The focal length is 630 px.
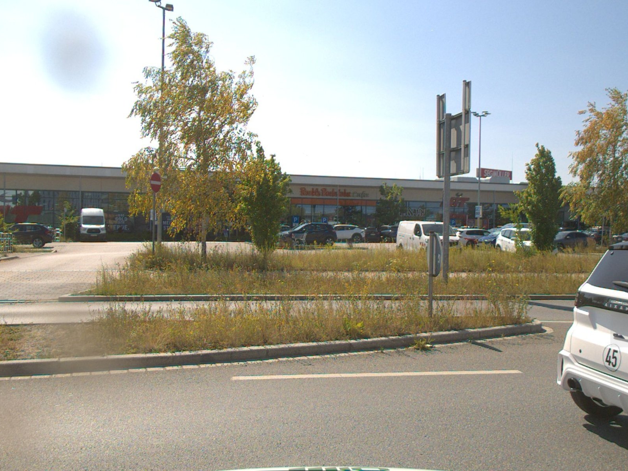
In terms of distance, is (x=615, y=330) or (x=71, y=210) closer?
(x=615, y=330)

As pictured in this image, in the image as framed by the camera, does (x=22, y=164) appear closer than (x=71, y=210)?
Yes

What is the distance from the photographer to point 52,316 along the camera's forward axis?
994 centimetres

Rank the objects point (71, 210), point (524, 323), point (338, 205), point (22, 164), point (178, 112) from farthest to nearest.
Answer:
point (338, 205) → point (71, 210) → point (22, 164) → point (178, 112) → point (524, 323)

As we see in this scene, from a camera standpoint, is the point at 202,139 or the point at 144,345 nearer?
the point at 144,345

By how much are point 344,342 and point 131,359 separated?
2.44 meters

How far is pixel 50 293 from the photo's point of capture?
13061 millimetres

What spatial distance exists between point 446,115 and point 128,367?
11443 millimetres

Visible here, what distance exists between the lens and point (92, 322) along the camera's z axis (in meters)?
8.52

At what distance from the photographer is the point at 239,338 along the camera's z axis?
720 centimetres

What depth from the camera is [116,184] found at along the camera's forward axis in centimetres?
6366

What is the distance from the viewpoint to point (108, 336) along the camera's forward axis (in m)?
7.14

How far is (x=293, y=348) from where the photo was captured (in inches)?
282

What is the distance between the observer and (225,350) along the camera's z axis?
6.78m

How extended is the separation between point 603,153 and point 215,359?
20344 millimetres

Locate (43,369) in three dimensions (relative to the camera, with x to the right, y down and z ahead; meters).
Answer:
(-2.61, 1.23, 6.09)

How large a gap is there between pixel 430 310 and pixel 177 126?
50.5ft

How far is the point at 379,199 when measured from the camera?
2624 inches

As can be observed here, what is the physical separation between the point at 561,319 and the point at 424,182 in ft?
218

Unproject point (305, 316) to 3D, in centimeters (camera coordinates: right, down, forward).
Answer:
(-11, 98, 805)

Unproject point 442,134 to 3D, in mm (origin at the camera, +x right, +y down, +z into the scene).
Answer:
(3341, -2519, 16537)

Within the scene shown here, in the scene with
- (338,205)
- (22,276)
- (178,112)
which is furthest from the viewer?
(338,205)

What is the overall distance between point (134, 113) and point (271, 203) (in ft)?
23.9
